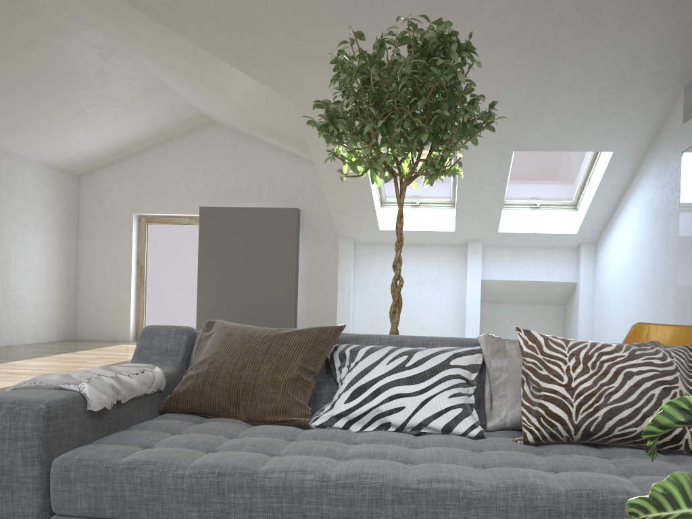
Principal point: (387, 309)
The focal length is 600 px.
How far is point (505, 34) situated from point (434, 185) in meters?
3.03

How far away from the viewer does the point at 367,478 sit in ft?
4.53

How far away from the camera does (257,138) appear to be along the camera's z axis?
962 centimetres

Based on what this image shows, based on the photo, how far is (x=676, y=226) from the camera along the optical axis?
217 inches

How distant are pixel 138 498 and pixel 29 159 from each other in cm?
929

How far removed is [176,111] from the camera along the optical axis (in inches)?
358

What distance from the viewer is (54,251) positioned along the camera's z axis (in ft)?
31.4

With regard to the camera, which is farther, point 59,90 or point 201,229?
point 201,229

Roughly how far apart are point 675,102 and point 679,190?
0.88 meters

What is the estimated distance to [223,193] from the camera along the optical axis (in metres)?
9.90

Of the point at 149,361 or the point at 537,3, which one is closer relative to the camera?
the point at 149,361

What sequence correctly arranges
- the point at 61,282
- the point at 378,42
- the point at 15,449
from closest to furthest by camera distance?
the point at 15,449, the point at 378,42, the point at 61,282

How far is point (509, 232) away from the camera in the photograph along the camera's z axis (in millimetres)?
8220

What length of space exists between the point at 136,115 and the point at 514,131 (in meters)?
5.71

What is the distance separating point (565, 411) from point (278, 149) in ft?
29.2

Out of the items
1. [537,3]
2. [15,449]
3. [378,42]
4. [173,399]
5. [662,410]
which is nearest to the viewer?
[662,410]

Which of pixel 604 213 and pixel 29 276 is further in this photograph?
pixel 29 276

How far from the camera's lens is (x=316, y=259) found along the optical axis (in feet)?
32.0

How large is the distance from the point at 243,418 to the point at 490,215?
6365mm

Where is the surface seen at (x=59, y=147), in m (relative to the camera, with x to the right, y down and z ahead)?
(-4.88, -2.41, 8.93)

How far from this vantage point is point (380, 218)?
27.5 feet

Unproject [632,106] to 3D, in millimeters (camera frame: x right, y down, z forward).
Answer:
(2344, -1938, 5731)

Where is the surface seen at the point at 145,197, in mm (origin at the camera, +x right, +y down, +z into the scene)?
(-4046, -1867, 10032)
